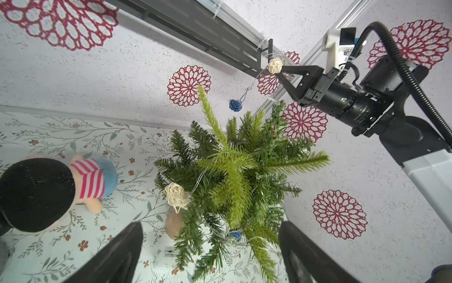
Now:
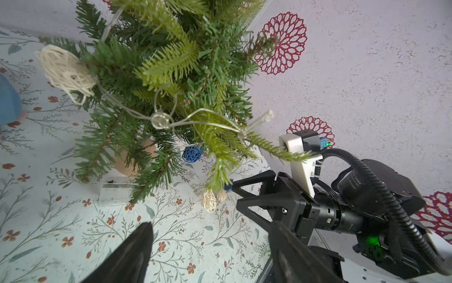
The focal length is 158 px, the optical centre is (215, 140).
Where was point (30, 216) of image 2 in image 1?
hidden
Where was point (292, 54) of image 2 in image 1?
[315, 132]
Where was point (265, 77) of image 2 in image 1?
hidden
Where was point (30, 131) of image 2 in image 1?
[117, 200]
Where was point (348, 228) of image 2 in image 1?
moved
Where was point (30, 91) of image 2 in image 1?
[119, 167]
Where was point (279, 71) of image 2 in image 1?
hidden
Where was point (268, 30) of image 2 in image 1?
[292, 109]
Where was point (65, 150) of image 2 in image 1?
[135, 215]
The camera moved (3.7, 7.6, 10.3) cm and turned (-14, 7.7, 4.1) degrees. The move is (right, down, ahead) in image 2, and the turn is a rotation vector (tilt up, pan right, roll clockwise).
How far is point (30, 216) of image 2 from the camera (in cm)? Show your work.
Same point in image 1: hidden, so can't triangulate
Depth by eye ~ 22.8 cm
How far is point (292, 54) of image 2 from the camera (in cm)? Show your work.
Same point in image 1: (315, 132)
Lens distortion: small, but non-square pixels can throw off triangulation
Depth by eye ~ 61.5 cm
